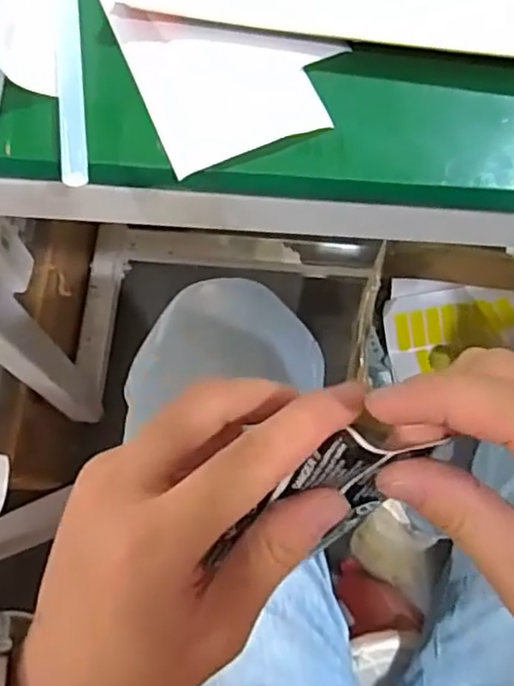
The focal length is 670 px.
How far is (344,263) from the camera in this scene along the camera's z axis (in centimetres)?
106.6

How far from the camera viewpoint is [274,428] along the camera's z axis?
213 millimetres

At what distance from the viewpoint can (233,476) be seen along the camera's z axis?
0.206 meters

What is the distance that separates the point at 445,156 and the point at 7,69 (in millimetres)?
203

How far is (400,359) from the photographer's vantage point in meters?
1.073

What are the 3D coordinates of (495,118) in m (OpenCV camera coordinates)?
(0.114, -0.107, 0.310)

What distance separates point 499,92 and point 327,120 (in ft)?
0.291

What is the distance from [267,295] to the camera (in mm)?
536

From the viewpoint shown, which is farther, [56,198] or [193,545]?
[56,198]

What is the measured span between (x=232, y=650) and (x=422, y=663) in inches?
12.28

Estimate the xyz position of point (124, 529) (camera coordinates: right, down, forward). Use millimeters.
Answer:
(-38, 52, 198)

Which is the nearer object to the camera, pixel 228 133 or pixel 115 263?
pixel 228 133

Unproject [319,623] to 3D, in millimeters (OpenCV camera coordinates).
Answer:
(41, 179, 458)

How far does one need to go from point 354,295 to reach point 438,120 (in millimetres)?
850

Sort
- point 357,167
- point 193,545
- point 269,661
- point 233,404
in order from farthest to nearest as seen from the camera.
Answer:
point 269,661 → point 357,167 → point 233,404 → point 193,545

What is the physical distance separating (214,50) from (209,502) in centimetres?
21.9

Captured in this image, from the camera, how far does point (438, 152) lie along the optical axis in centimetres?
30.5

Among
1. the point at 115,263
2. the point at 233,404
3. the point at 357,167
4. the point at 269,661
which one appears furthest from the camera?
the point at 115,263

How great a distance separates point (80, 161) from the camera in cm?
29.2

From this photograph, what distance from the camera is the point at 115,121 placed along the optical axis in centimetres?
30.4

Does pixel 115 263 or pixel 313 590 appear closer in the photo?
pixel 313 590

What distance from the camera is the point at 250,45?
316 millimetres

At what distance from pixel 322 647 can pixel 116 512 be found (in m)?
0.295
